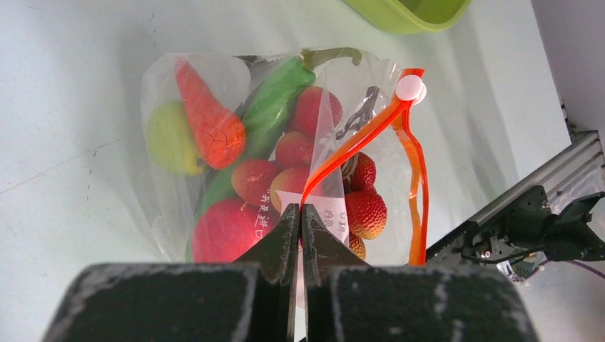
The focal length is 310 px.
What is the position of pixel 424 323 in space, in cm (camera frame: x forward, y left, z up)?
(3.0, -1.2, -1.5)

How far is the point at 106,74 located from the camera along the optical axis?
0.311 meters

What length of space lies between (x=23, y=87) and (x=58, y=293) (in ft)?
0.650

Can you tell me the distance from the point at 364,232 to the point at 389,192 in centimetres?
20.4

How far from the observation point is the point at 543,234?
45.0cm

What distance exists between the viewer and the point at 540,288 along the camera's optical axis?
0.559 meters

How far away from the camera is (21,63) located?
0.285 m

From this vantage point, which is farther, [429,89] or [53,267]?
[429,89]

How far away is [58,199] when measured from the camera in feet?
0.966

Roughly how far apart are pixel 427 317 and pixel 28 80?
1.273 feet

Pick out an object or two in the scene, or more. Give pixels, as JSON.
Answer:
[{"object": "clear plastic zip-top bag", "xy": [324, 135]}]

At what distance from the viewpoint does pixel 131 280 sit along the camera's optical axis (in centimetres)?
3.3

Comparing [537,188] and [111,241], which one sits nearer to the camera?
[111,241]

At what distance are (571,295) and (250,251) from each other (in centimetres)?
76.7

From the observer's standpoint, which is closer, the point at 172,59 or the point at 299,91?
the point at 299,91

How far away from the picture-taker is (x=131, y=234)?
0.317m

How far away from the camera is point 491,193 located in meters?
0.517

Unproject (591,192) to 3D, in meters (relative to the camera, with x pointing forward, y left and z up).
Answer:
(0.616, -0.581, -0.043)
